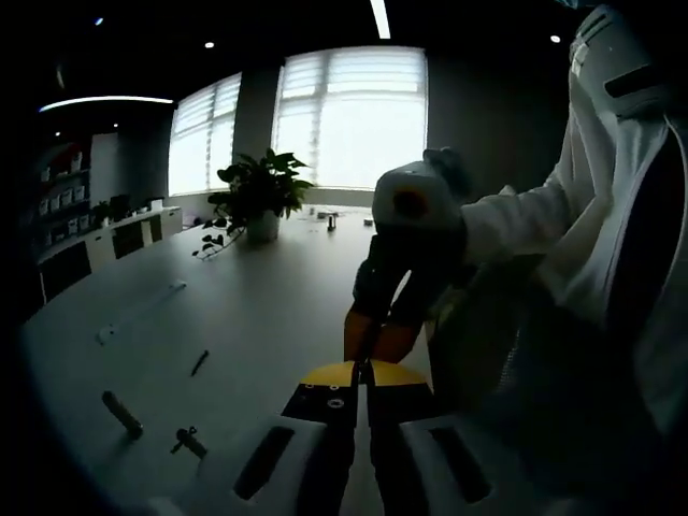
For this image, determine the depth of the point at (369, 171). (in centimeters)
224
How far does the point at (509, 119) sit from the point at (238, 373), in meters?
2.82
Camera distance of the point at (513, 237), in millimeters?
217
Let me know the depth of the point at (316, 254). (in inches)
28
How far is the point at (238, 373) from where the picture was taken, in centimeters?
25
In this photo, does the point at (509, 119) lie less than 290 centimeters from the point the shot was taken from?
Yes.
